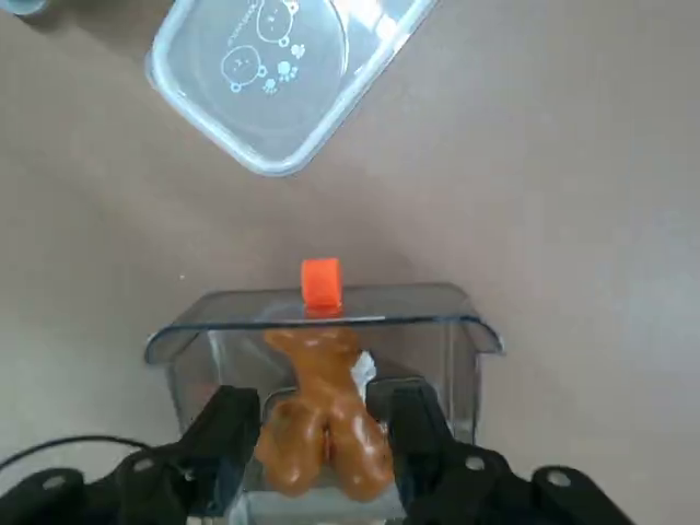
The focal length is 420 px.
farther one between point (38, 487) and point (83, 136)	point (83, 136)
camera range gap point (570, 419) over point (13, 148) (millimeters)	50
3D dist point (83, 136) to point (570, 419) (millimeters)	404
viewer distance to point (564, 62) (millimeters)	249
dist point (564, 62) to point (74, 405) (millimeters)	431
